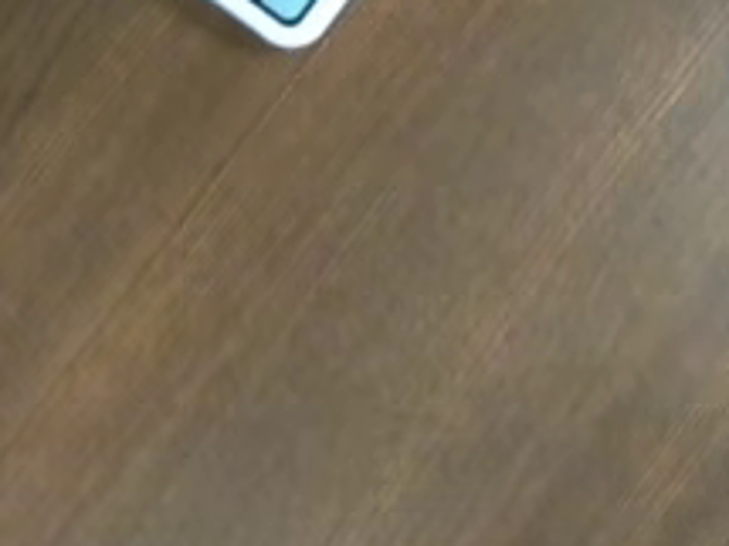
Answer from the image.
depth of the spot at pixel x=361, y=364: 359 mm.
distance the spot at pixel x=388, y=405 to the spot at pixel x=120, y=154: 118 mm.
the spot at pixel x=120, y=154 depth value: 357 mm.
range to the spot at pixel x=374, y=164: 357 mm.
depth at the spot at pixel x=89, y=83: 356 mm.
